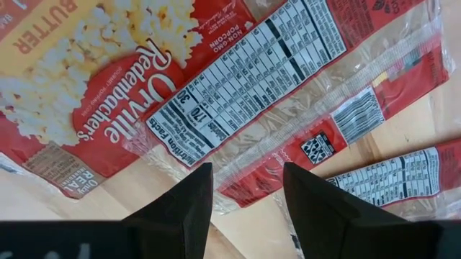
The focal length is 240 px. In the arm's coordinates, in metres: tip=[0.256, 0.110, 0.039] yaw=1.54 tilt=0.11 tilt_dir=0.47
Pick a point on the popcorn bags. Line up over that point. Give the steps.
Popcorn bags: at (238, 93)
Spot straight below the gripper: (244, 136)
Gap right in the image ≈ -0.005 m
Gap up in the image ≈ 0.027 m
Image right, in the arm's axes = (cos(yaw), sin(yaw)) = (cos(1.54), sin(1.54)) = (0.031, 1.000)
Image up, in the arm's axes = (-sin(yaw), cos(yaw)) = (-1.000, 0.031)
Move = gap right × image right + gap up × image up = -0.005 × (0.031, 1.000) + 0.027 × (-1.000, 0.031) = (-0.027, -0.004) m
Target = tip + move = (0.256, 0.110) + (-0.027, -0.004) = (0.229, 0.106) m
Distance to move = √((-0.027)² + (-0.004)²) = 0.027 m
Lined up already (within 0.02 m)? 0.027 ≥ 0.02, so no
